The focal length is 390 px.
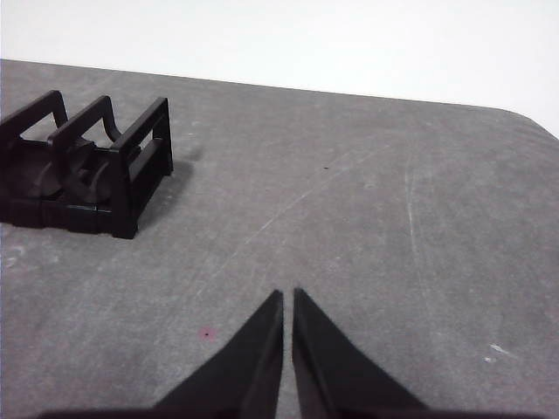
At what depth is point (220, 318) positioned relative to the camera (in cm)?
26.0

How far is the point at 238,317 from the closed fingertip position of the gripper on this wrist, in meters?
0.149

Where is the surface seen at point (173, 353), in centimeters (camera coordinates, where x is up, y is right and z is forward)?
(-8.6, -6.7, 23.5)

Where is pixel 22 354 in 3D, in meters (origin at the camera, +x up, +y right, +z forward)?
(-0.083, -0.150, 0.224)

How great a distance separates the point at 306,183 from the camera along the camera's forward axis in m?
0.420

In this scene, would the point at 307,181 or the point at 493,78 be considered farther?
the point at 493,78

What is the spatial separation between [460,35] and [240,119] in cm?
38.7

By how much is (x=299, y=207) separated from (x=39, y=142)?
0.856ft

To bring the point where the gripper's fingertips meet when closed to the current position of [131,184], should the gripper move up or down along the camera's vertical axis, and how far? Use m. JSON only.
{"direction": "up", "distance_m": 0.048}

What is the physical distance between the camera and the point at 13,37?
65.5 centimetres

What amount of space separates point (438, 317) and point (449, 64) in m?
0.526

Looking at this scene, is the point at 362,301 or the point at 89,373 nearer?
the point at 89,373

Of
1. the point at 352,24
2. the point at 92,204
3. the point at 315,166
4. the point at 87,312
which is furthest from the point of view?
the point at 352,24

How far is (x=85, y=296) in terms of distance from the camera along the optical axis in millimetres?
264

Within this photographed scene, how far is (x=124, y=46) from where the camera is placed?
661 millimetres

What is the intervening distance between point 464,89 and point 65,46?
26.84 inches

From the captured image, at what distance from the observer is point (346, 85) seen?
0.689 meters

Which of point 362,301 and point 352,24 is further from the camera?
point 352,24

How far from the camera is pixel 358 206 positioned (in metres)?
0.391

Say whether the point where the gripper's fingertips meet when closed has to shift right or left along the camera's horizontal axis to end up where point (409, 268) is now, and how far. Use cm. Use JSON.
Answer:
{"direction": "right", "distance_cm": 9.9}

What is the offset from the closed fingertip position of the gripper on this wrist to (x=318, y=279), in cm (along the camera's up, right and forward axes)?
(-2.5, 2.3, 17.6)

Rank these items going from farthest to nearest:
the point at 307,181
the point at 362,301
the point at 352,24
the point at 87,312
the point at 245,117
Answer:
the point at 352,24
the point at 245,117
the point at 307,181
the point at 362,301
the point at 87,312

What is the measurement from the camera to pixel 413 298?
293mm

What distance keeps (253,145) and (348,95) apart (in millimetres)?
284

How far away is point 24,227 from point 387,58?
577mm

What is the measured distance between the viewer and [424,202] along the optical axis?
41.0cm

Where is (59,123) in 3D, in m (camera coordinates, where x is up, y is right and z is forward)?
(0.079, -0.211, 0.368)
